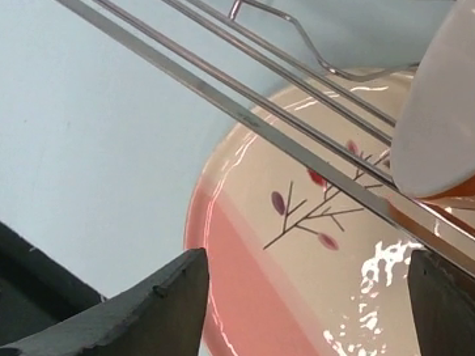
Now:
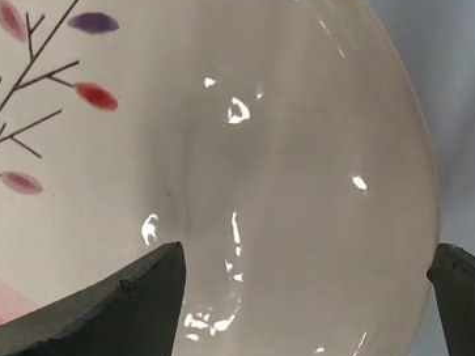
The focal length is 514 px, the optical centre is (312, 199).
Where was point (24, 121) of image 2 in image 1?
[340, 208]
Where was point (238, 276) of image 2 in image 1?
hidden
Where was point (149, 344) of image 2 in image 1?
on the gripper
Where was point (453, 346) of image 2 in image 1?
on the gripper
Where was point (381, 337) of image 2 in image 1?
out of view
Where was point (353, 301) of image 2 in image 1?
out of view
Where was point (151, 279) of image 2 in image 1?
on the gripper
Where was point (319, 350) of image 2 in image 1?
out of view
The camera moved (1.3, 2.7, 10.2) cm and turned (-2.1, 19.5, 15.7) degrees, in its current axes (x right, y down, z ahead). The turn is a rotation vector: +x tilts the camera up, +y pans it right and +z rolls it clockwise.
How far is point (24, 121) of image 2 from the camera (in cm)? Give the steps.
In image 1: (340, 208)
Lens distortion: small
Without the rotation = (340, 208) rotated by (2.1, -19.5, -15.7) degrees = (162, 206)
Shift in x = 162 - 24 = 138 px
Pixels from centre = 162 - 312 = -150 px
Depth = (focal length * move right - pixels from centre * move ahead) / shift = (514 * 1.3 - (-150) * 10.2) / 138 = (668.2 - (-1530)) / 138 = 2198.2 / 138 = 15.9 cm
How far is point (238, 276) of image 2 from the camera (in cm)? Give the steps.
In image 1: hidden, so can't triangulate
Estimated depth ~ 16.5 cm
